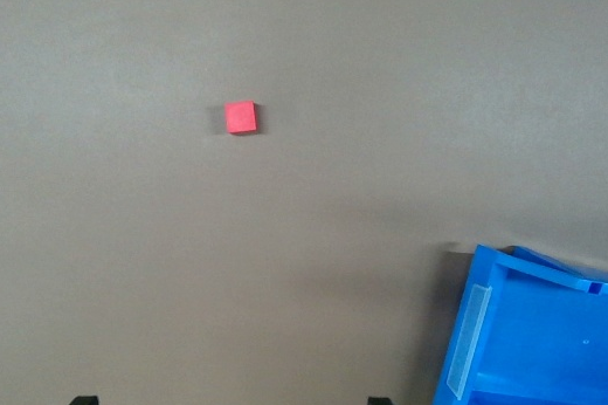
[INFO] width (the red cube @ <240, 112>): 3.6 cm
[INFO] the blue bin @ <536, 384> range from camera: 65.9 cm
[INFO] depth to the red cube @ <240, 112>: 55.0 cm
